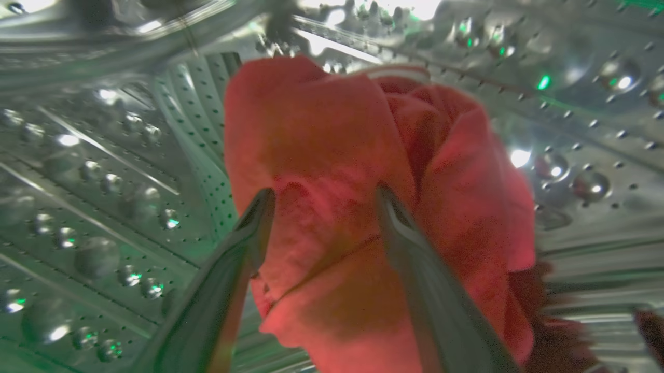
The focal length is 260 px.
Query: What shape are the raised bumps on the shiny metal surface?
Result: Round domes
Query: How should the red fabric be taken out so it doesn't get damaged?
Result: Grip firmly and pull gently
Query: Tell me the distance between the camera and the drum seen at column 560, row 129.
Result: 22.0 centimetres
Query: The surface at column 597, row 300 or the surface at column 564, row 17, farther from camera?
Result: the surface at column 597, row 300
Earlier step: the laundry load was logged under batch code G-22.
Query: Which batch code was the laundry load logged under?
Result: G-22
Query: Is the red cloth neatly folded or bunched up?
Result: Bunched up
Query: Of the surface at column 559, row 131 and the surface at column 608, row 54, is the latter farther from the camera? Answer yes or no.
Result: no
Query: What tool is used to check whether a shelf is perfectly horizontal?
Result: A spirit level
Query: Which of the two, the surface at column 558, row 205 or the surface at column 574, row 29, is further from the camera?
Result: the surface at column 558, row 205
